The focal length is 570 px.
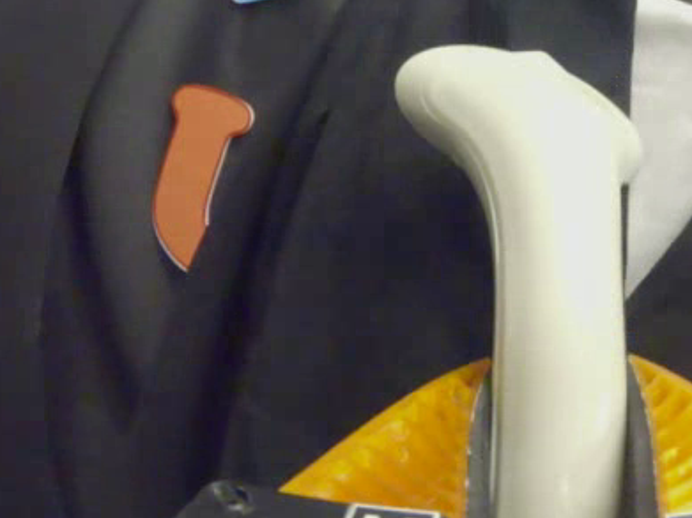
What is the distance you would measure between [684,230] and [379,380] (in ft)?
0.451

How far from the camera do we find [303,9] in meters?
0.726

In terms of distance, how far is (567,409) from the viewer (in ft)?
0.347

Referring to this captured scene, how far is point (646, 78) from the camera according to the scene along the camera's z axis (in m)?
0.217

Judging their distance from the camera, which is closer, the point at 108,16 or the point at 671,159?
the point at 671,159

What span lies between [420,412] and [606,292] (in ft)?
0.169

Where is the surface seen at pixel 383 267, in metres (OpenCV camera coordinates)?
(0.015, 0.004, 0.230)

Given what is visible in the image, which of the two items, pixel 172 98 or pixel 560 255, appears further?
pixel 172 98

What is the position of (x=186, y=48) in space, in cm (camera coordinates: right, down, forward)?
(-25.3, -31.8, 75.5)

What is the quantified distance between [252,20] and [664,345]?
2.441 feet

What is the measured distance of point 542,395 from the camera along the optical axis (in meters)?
0.109

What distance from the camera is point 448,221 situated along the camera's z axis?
8.76 inches

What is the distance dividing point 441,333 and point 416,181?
7.0cm

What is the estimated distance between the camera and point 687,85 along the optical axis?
0.213m

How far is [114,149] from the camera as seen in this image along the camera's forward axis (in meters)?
0.750

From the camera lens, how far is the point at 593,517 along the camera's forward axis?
93 millimetres

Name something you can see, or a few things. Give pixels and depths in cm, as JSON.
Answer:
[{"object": "white shirt", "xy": [687, 106], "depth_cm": 21.2}]

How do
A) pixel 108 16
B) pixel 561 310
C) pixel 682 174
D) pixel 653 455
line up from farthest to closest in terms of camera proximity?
pixel 108 16 → pixel 682 174 → pixel 561 310 → pixel 653 455
